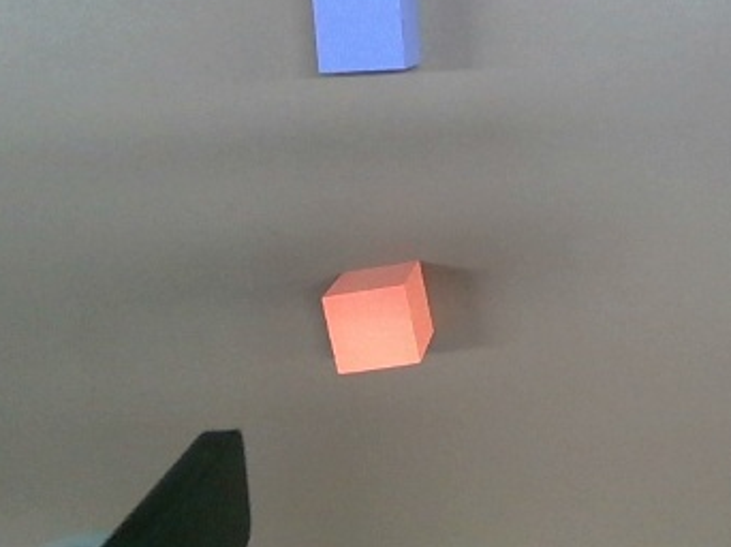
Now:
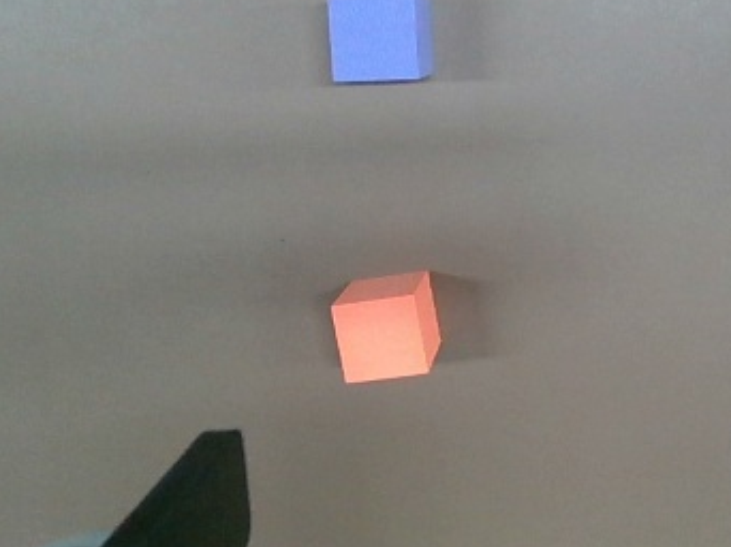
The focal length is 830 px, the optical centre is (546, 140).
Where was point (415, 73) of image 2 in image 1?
[402, 63]
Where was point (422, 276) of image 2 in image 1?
[413, 266]
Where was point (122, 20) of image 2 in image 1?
[108, 14]
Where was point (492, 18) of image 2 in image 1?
[479, 6]
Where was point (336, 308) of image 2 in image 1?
[328, 300]
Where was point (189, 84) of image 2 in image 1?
[176, 78]
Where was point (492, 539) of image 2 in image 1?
[488, 527]
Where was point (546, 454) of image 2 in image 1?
[540, 442]
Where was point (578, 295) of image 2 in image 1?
[569, 283]
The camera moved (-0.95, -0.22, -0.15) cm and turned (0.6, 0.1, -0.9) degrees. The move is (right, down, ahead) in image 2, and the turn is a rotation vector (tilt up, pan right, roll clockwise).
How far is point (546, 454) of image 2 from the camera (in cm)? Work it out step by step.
In image 1: (540, 442)
Lens distortion: small
With the camera's turn undone = (540, 442) rotated by (-0.6, -0.1, 0.9) degrees = (534, 452)
Shift in x = 534 - 546 = -12 px
Pixels from centre = 534 - 546 = -12 px
Depth = (focal length * move right - pixels from centre * move ahead) / shift = (830 * (-0.95) - (-12) * (-0.15)) / (-12) = (-788.5 - 1.8) / (-12) = -790.3 / (-12) = 65.9 cm
